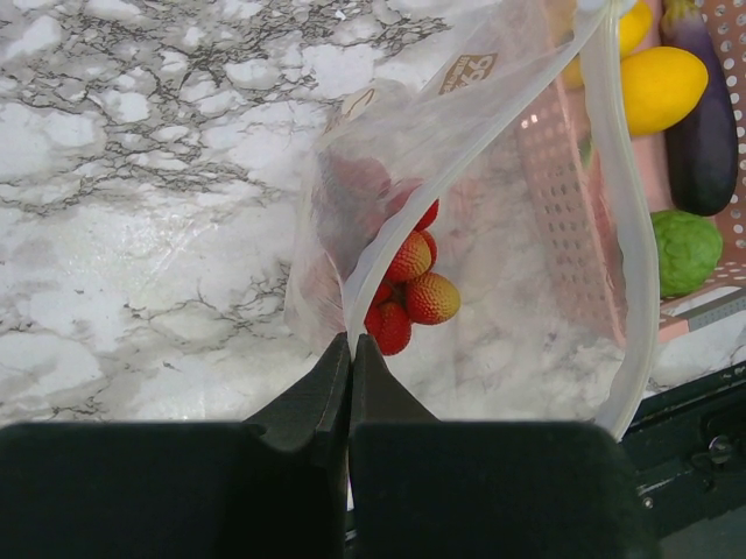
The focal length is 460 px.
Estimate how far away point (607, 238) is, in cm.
32.9
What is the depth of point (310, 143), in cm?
36.0
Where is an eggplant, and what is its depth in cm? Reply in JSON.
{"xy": [703, 142], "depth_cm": 39.5}
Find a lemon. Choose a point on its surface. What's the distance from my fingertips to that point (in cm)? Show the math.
Where the fingertips would meet: pixel (356, 343), depth ~ 14.9 cm
Lemon: pixel (664, 78), depth ~ 35.6 cm
Forward = object depth - fingertip depth = 35.6 - 14.9 = 20.7 cm
Right of the fingertips ~ 23.4 cm
Down from the fingertips ~ -18.2 cm
Distance = sqrt(forward**2 + right**2 + down**2) = sqrt(20.7**2 + 23.4**2 + (-18.2)**2) = 36.2 cm
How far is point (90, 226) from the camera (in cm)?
33.1
